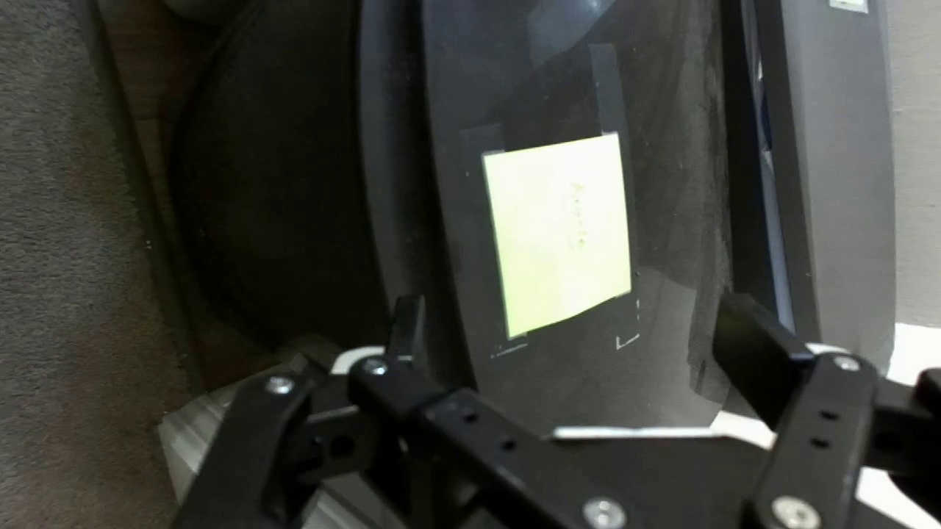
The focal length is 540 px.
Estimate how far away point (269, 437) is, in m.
0.09
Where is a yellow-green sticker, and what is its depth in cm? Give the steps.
Pixel: (553, 182)
Opposite edges: (550, 145), (574, 315)
Span in the image = √((574 − 550)² + (315 − 145)²) = 172 px
Real span ≈ 7.5 cm
Distance from the camera = focal length × real span / span in the image = 540 × 7.5 / 172 = 23.5 cm
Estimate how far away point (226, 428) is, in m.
0.10
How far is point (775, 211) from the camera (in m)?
0.43
